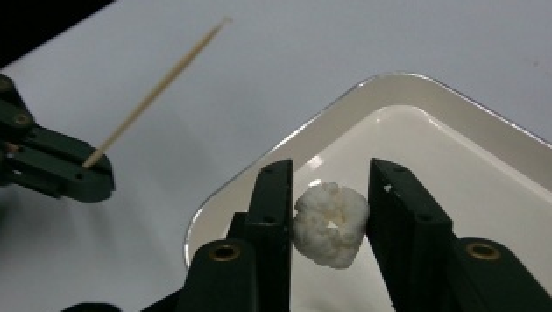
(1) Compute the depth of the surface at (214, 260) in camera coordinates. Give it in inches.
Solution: 2.6 inches.
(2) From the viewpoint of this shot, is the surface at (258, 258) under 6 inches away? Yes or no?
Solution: Yes.
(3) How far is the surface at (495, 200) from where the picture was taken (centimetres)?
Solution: 15.7 centimetres.
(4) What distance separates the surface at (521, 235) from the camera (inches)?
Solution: 5.7 inches.
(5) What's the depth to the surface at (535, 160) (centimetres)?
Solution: 15.2 centimetres.
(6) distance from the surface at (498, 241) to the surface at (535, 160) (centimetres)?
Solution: 3.8 centimetres.
